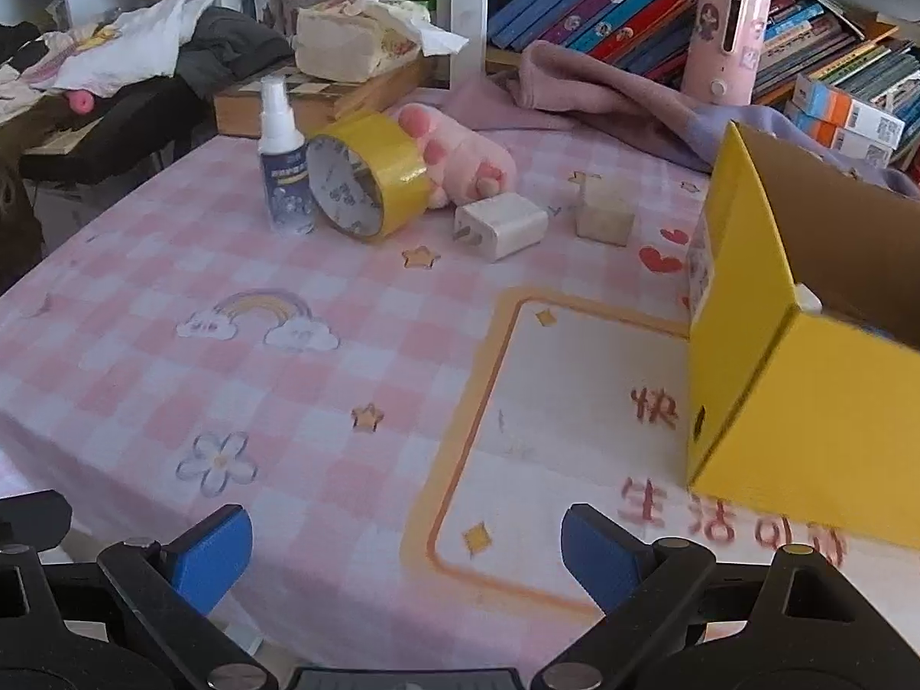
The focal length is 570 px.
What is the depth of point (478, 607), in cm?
21.6
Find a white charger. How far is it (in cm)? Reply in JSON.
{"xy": [500, 225], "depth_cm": 36.3}
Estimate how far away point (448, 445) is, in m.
0.273
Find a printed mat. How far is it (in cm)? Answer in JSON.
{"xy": [545, 449], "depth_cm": 27.0}
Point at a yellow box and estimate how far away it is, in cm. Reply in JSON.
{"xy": [866, 396], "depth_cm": 17.1}
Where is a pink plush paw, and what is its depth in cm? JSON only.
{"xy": [461, 163], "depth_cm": 38.3}
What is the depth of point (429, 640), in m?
0.215
